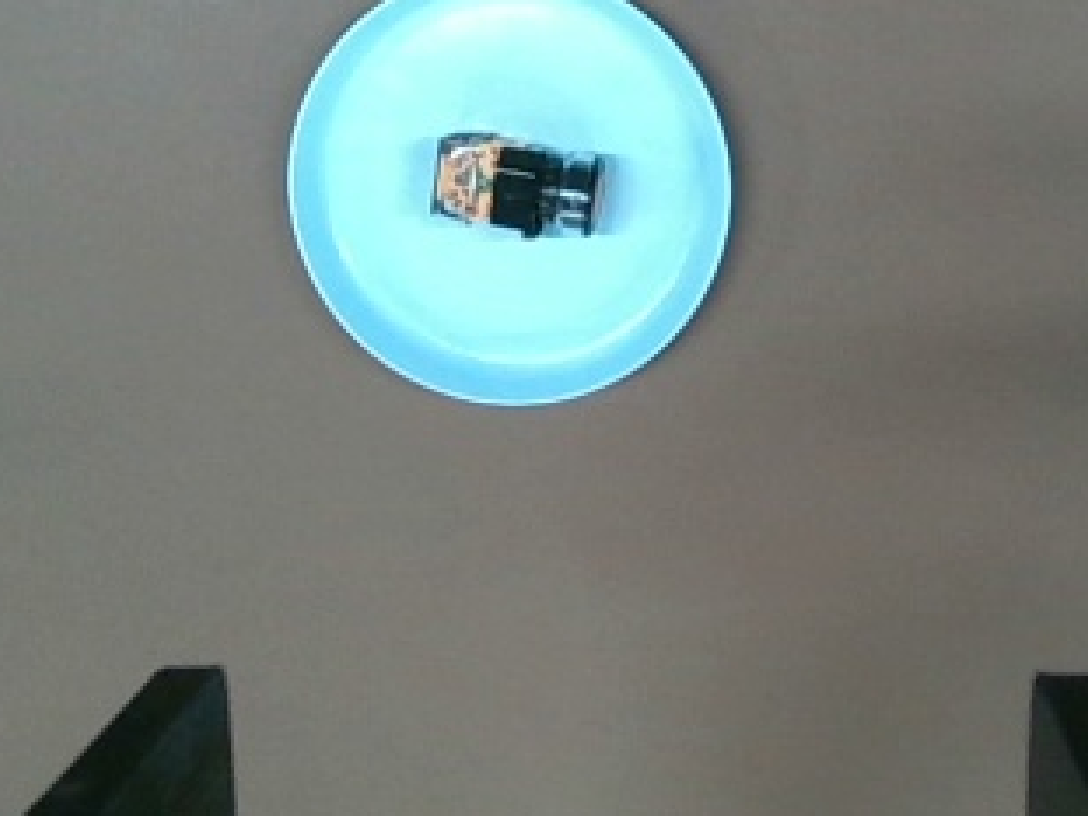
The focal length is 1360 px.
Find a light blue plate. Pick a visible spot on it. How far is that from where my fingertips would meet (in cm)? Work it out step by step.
Where the fingertips would meet: pixel (629, 748), depth ~ 16.4 cm
Light blue plate: pixel (498, 316), depth ~ 59.3 cm
Ahead = object depth - fingertip depth = 59.3 - 16.4 = 42.9 cm
Right of the fingertips ~ -8.4 cm
Down from the fingertips ~ -2.7 cm
Straight-line distance = sqrt(ahead**2 + right**2 + down**2) = sqrt(42.9**2 + (-8.4)**2 + (-2.7)**2) = 43.8 cm
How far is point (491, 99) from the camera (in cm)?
57.6
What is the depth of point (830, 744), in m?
0.631
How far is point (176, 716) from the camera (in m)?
0.137
